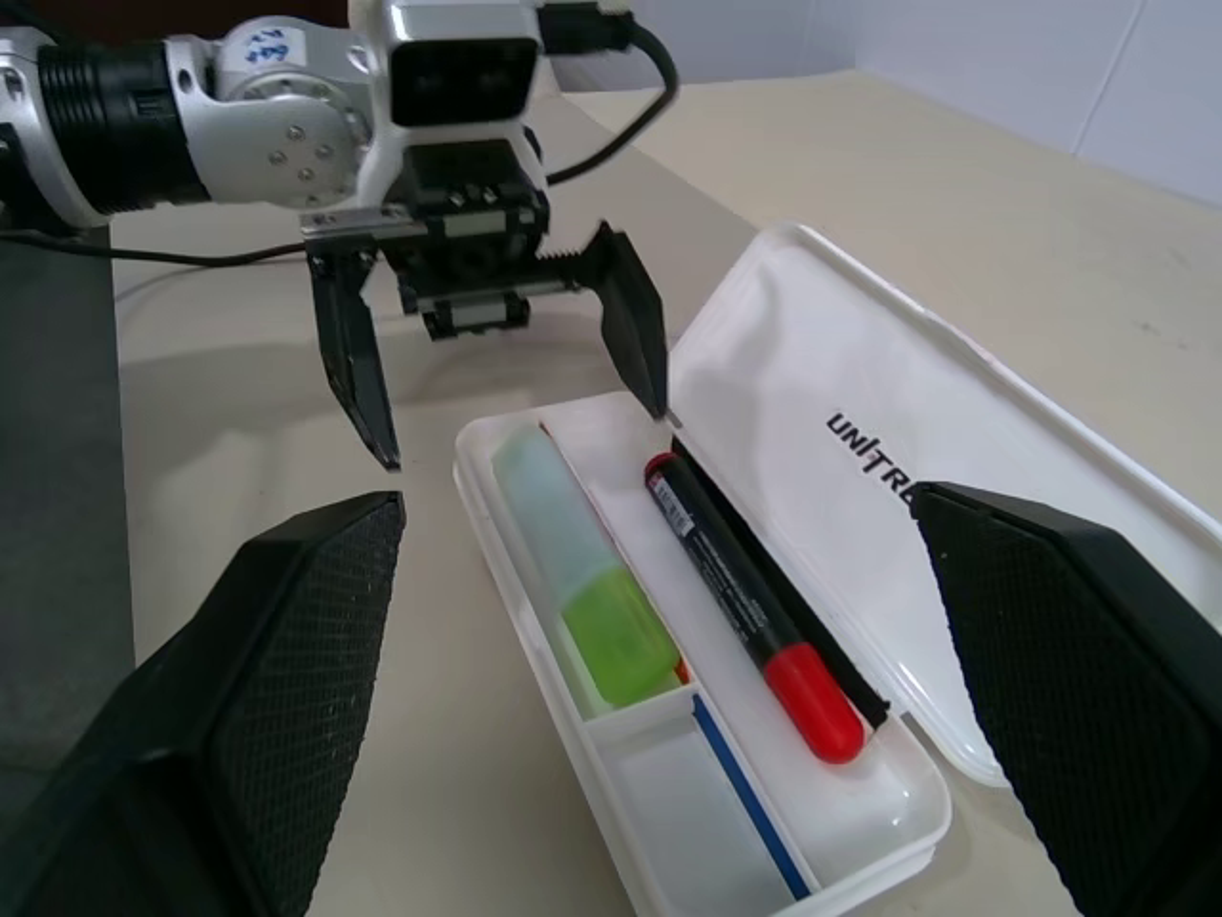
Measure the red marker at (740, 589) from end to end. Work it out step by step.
Physical span: about 12.5 cm
Edge pixels: (654, 458), (851, 758)
Apparent span = sqrt((851 - 654)^2 + (758 - 458)^2) = 359 px
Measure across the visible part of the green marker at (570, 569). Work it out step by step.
Physical span: about 2.8 cm
Edge pixels: (546, 584), (614, 545)
Apparent span = sqrt((614 - 546)^2 + (584 - 545)^2) = 78 px
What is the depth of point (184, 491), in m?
0.291
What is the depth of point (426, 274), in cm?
25.1
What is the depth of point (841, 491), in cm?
26.5
